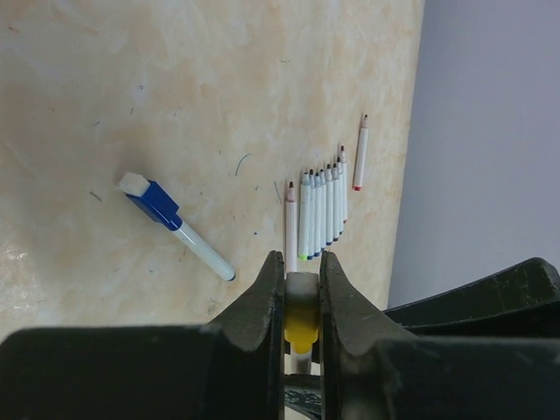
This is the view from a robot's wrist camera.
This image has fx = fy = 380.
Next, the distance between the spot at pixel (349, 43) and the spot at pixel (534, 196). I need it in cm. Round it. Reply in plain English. Measured point to point, the spot at pixel (349, 43) and the spot at pixel (534, 196) are 42 centimetres apart.
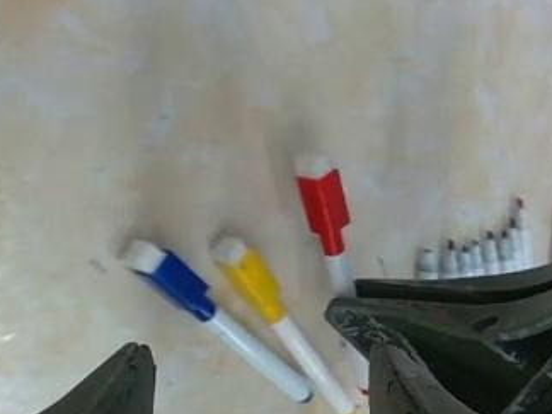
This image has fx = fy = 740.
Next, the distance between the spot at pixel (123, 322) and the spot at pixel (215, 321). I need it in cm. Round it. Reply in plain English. Measured point to point, the spot at pixel (123, 322) and the spot at pixel (215, 321) are 3 centimetres apart.
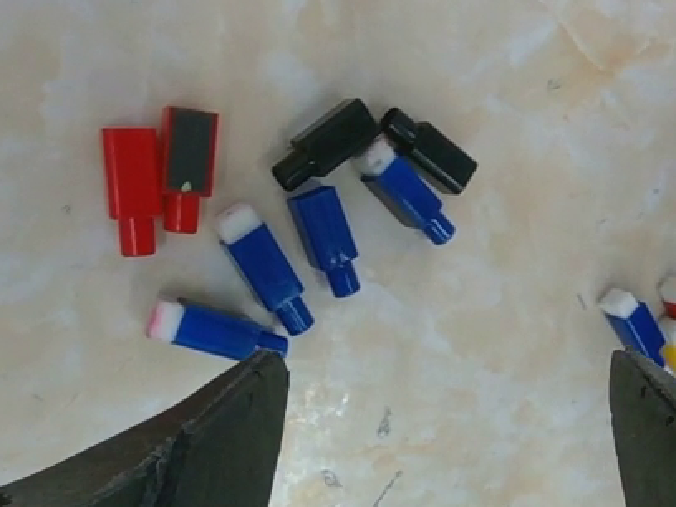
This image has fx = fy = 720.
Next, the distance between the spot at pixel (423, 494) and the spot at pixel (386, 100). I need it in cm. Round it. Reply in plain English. Measured point to point, the spot at pixel (423, 494) and the spot at pixel (386, 100) are 14 centimetres apart.
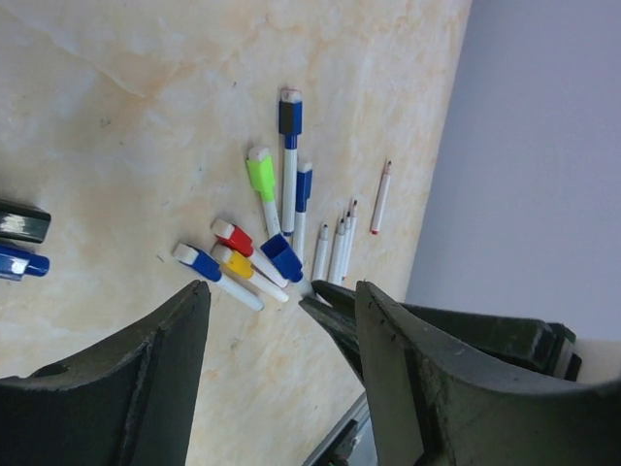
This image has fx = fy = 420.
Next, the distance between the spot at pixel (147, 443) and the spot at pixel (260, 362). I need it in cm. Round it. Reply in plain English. Measured point to point, the spot at pixel (147, 443) and the spot at pixel (260, 362) are 30 centimetres apart.
